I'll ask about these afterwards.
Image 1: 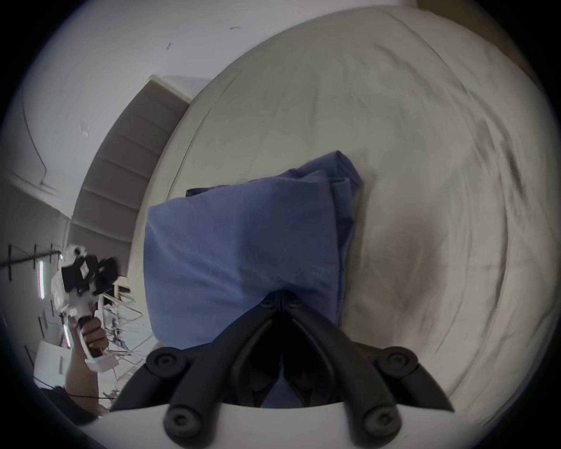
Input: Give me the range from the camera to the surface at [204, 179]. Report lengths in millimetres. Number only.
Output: 219
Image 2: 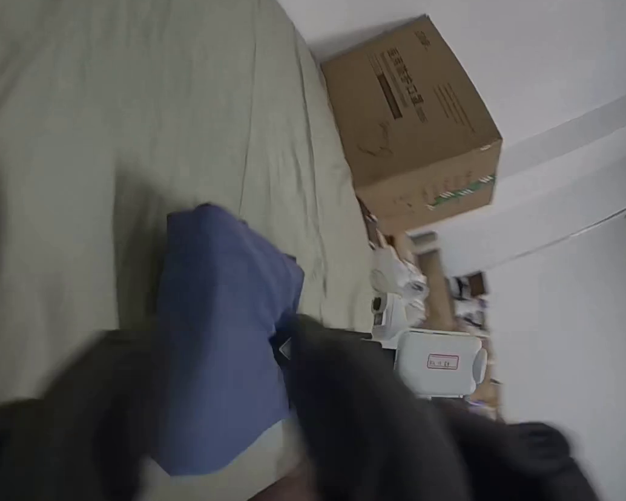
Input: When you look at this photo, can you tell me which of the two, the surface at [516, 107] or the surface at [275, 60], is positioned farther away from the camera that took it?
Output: surface at [516, 107]
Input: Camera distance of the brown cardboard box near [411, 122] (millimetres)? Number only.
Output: 1054
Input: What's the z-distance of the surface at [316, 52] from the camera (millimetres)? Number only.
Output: 1201
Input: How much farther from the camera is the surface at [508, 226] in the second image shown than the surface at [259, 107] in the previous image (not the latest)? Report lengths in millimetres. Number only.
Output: 2911
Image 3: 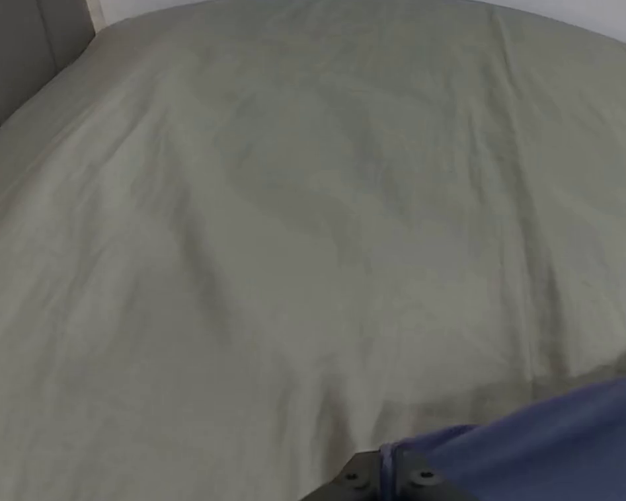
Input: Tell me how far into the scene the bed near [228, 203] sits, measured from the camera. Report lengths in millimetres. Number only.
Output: 219
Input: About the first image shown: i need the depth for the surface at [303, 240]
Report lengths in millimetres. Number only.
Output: 98
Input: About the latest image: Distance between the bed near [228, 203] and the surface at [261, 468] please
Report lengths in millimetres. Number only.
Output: 145
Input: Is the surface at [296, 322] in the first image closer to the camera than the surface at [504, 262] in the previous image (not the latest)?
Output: Yes
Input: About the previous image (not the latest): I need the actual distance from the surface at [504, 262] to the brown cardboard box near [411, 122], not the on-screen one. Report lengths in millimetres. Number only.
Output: 2641
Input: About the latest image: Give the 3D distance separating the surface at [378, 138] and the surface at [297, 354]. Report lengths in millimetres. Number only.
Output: 163
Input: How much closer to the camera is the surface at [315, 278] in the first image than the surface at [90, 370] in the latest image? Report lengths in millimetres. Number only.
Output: 65
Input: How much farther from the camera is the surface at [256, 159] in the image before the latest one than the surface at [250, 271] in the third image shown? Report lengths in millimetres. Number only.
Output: 238
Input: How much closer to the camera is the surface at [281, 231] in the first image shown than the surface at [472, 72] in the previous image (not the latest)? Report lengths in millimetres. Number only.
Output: 1344
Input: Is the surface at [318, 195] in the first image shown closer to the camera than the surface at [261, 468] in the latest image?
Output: Yes
